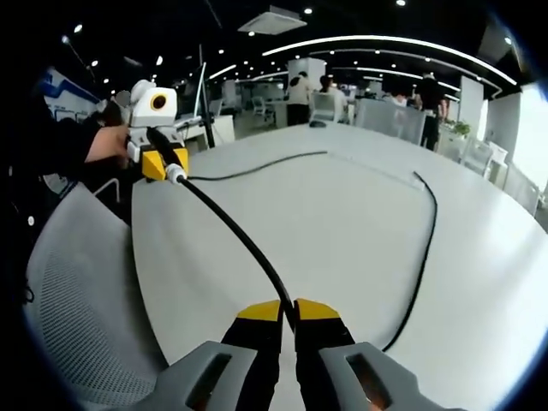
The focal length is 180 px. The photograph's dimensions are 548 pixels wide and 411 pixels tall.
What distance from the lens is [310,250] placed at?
247mm

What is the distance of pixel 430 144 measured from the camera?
1.800 m

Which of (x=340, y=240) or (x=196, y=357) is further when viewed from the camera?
(x=340, y=240)

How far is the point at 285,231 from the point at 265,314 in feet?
0.650

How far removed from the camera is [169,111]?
0.214 m

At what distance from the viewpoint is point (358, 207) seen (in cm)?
31.9

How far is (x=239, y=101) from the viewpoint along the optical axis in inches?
180.49

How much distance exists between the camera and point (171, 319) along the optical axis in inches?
6.38

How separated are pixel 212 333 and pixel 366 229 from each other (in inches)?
10.40

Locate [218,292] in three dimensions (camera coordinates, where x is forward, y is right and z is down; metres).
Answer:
(0.198, -0.076, 0.097)

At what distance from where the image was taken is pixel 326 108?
94.01 inches

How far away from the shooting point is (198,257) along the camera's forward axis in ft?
0.799

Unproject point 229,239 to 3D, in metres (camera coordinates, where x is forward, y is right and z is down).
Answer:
(0.272, -0.081, 0.041)

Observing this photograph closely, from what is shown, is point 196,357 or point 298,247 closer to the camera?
point 196,357

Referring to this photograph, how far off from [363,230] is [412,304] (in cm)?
14.2

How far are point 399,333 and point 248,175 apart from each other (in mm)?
447

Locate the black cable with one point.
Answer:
(235,228)
